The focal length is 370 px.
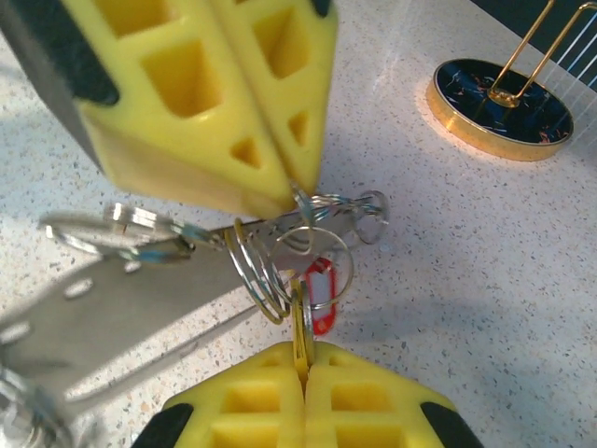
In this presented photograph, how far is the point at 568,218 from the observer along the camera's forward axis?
0.32 meters

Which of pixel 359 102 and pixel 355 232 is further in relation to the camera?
pixel 359 102

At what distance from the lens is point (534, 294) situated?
0.876 ft

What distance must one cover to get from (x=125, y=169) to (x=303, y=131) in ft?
0.11

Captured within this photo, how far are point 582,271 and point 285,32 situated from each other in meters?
0.32

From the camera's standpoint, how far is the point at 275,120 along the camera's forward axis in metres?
0.07

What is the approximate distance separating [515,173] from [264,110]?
35.7 centimetres

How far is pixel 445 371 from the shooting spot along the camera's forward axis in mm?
222

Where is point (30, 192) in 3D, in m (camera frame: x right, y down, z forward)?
(-0.188, -0.024, 0.251)

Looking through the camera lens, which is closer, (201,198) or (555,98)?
(201,198)

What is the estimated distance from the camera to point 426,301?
0.25m

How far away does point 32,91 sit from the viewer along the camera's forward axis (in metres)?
0.31

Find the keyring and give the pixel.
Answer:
(272, 252)

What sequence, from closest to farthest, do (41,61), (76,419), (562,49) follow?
(41,61)
(76,419)
(562,49)

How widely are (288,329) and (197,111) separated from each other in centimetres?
17.6

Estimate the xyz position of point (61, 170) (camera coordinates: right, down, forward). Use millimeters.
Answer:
(-176, -42, 267)

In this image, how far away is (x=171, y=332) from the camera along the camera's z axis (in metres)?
0.21

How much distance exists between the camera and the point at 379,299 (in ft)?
0.81
